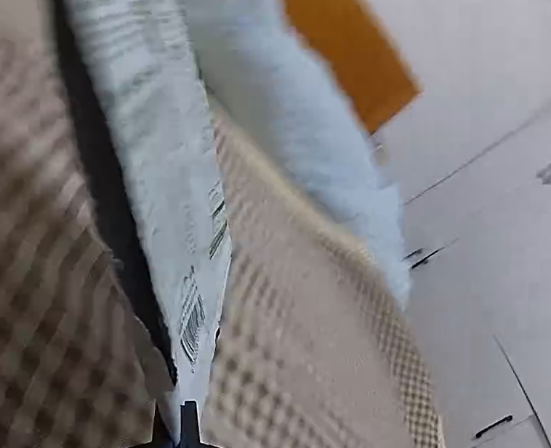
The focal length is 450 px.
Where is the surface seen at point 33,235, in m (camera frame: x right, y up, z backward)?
(-0.087, -0.002, -0.146)

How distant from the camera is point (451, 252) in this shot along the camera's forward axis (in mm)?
1711

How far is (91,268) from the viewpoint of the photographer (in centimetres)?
16.8

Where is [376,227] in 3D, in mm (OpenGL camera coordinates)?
(178, -2, -778)

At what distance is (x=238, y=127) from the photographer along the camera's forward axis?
68.1 cm

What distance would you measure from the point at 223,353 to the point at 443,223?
1818 mm

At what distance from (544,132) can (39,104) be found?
2.225 meters

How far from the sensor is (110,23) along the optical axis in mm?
66

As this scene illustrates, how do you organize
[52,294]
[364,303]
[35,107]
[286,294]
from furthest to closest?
[364,303]
[286,294]
[35,107]
[52,294]

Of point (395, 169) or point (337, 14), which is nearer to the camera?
point (337, 14)

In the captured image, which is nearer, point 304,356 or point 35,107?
point 35,107

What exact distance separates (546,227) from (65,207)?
1718 mm

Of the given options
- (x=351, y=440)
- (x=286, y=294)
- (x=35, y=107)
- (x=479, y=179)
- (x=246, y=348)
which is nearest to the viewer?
(x=35, y=107)

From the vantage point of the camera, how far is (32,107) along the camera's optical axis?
195mm

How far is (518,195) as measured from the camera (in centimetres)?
169.0

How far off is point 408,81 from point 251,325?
1.789 meters

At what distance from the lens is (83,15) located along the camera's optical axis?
0.189 ft

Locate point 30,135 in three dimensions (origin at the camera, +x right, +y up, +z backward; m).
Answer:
(-0.108, 0.044, -0.181)

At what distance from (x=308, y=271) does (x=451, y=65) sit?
1743mm

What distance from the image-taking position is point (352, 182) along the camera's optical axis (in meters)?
0.768

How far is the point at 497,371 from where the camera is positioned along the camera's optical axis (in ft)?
3.924

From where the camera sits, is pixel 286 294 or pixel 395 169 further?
pixel 395 169

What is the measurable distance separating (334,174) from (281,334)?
18.33 inches
